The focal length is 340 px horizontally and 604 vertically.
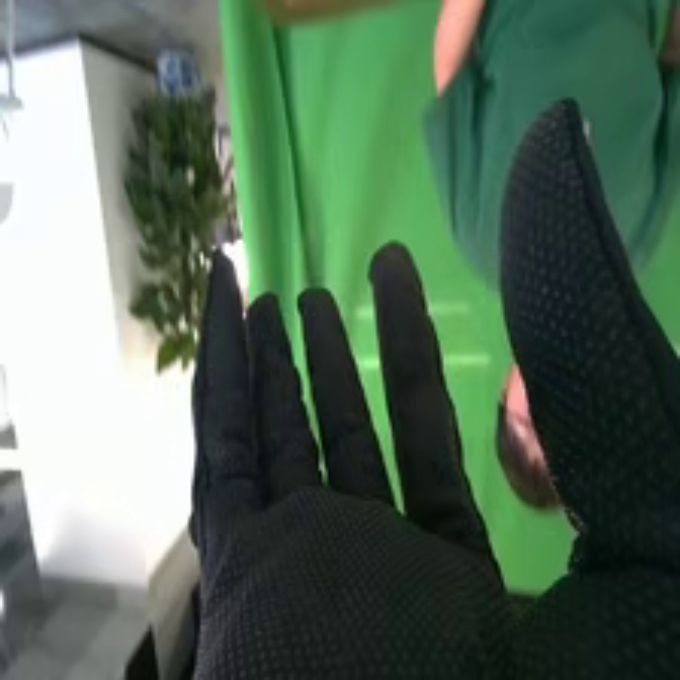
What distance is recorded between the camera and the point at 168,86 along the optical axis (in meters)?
2.808

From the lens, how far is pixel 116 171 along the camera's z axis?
271.0cm

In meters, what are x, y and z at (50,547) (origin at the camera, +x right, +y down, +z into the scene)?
(-2.533, 1.022, 2.939)

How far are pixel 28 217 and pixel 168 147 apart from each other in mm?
1051

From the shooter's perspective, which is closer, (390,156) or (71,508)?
(390,156)

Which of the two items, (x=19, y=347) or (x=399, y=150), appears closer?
(x=399, y=150)

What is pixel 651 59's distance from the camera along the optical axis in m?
0.628

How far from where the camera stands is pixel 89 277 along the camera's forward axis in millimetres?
2648

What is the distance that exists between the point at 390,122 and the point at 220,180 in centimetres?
231.3

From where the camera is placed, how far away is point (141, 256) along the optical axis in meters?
2.914

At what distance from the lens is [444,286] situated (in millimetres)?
1270

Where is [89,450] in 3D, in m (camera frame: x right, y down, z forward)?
(-2.089, 0.523, 2.800)

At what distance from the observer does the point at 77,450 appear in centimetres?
281.2

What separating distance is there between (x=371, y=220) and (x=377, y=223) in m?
0.024

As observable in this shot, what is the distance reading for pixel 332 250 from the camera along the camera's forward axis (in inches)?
51.97

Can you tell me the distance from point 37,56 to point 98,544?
2.165m

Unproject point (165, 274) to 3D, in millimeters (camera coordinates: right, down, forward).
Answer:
(-1603, -321, 3080)

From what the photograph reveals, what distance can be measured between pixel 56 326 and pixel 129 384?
618 mm

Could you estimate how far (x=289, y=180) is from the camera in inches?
53.34

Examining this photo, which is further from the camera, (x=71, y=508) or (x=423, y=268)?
(x=71, y=508)

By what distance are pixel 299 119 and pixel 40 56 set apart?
2.415 metres
